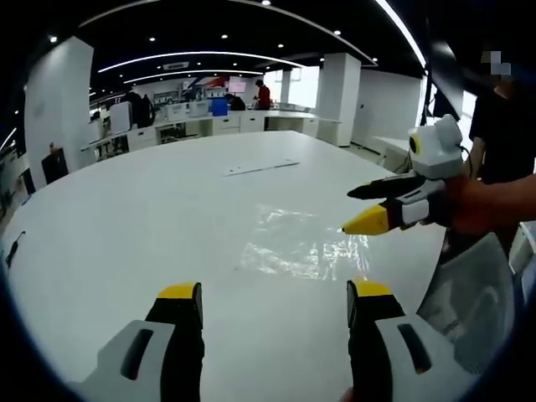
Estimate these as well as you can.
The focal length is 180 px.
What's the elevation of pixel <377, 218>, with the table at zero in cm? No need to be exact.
~14 cm
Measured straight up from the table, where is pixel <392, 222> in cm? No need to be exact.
~14 cm
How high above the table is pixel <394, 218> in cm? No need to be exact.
~15 cm
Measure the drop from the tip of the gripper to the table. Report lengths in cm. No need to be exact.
~12 cm
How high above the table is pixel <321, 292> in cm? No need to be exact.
~0 cm
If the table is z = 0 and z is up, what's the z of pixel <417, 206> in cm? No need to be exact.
~17 cm
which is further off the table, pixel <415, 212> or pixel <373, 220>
Pixel <415, 212>
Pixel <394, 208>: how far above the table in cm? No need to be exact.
~16 cm
